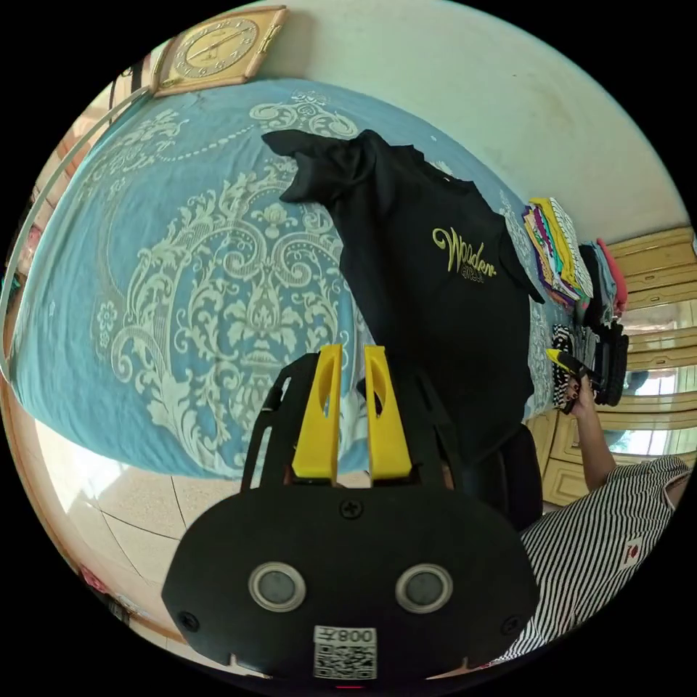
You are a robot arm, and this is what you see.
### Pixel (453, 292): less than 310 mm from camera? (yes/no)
no

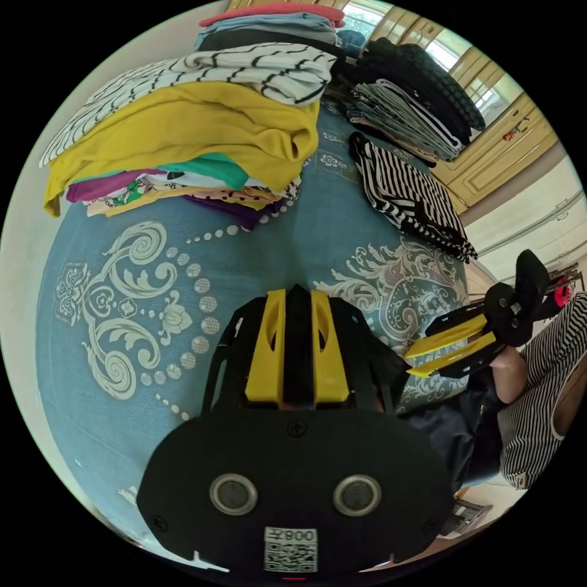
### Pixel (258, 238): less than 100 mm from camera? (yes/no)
no

